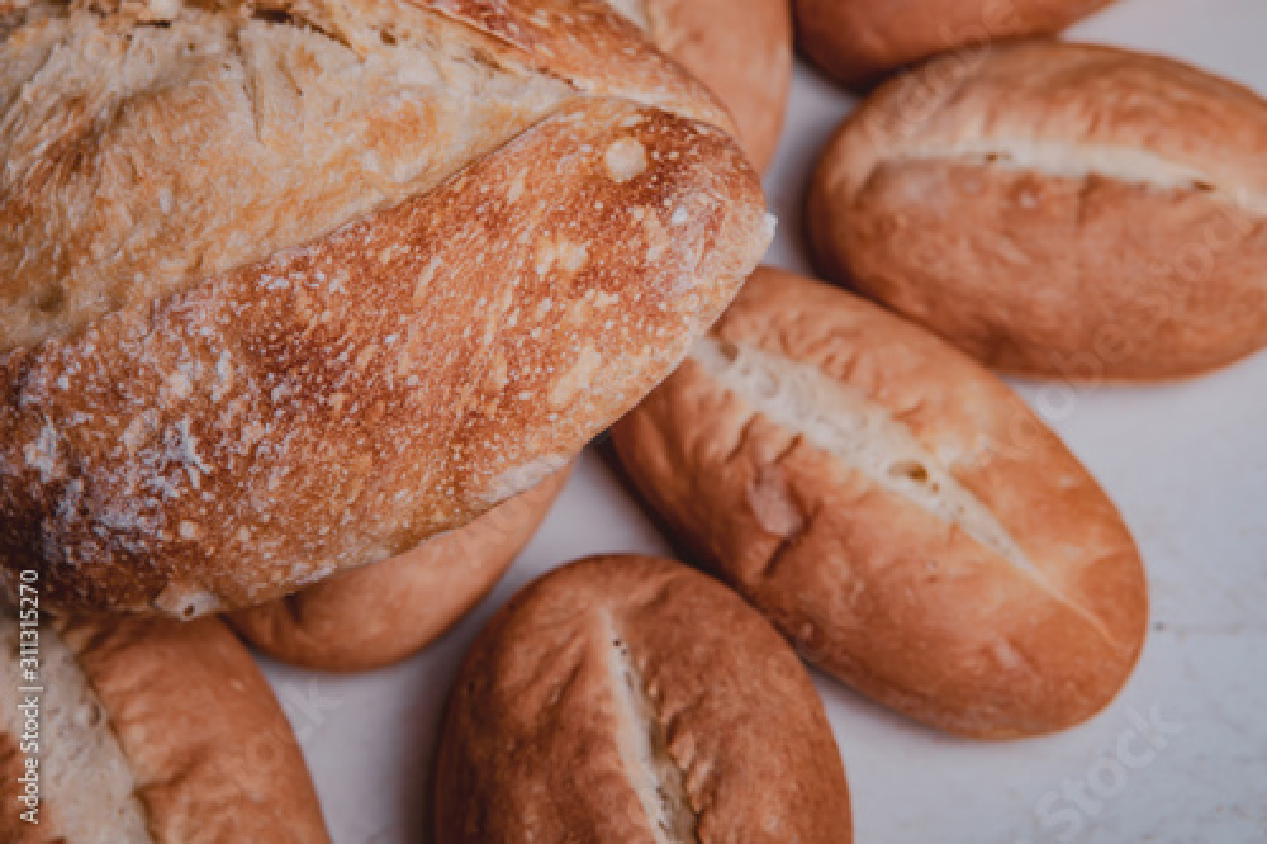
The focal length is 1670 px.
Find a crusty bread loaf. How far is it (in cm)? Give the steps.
Pixel: (893, 513)
Opposite edges: (690, 361), (1121, 685)
Size in the image = sqrt((1121 - 690)^2 + (685 - 361)^2) = 539 px
Real size ≈ 11.5 cm
Depth = focal length * real size / size in the image = 1670 * 11.5 / 539 = 35.6 cm
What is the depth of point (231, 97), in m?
0.311
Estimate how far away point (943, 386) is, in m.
0.361
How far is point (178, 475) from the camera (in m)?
0.309
